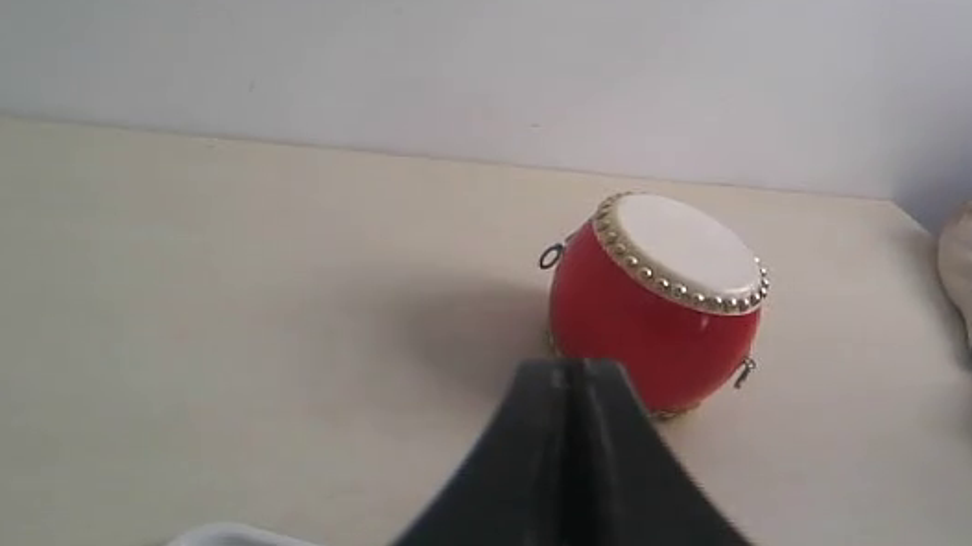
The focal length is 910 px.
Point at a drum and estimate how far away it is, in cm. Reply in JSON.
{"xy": [655, 299], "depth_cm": 53.4}
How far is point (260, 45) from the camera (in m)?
0.641
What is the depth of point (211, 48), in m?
0.627
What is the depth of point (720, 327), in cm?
54.2
